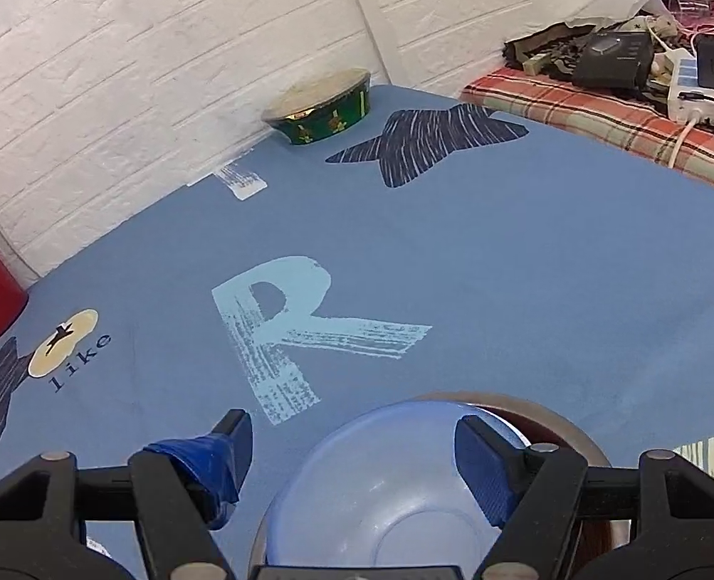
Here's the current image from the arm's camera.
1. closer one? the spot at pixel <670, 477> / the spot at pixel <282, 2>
the spot at pixel <670, 477>
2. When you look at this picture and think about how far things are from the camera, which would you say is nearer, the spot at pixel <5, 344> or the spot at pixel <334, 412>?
the spot at pixel <334, 412>
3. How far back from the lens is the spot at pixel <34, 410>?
44.2 cm
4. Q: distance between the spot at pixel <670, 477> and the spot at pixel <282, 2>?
82.2 cm
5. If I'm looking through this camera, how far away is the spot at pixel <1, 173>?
66.6 cm
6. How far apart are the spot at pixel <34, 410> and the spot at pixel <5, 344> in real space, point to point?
23.2 cm
